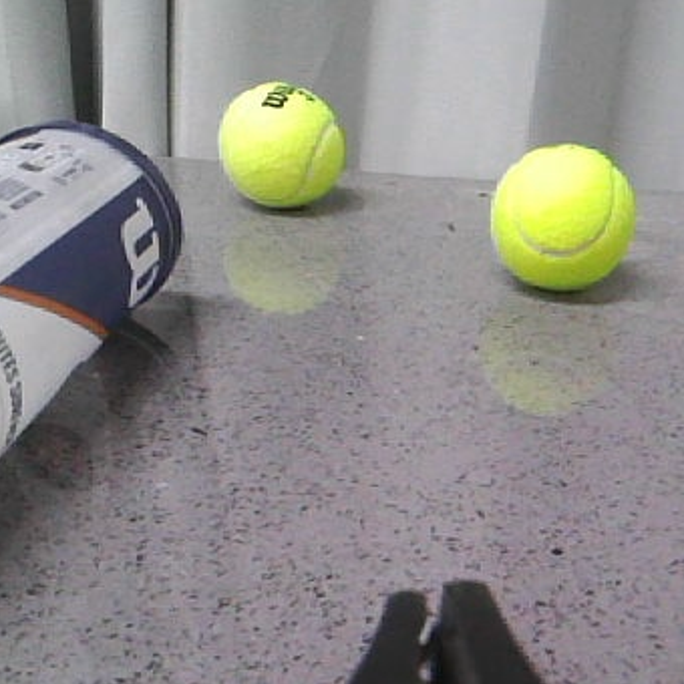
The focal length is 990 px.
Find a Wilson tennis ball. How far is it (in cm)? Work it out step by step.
Pixel: (560, 204)
Edge pixels: (563, 145), (563, 290)
Span in pixels = 290 - 145 = 145 px
Physical span: about 6.4 cm
Distance = focal length * physical span / span in pixels = 990 * 6.4 / 145 = 43.7 cm
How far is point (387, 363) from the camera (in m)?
0.38
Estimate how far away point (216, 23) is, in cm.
60.6
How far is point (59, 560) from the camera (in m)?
0.26
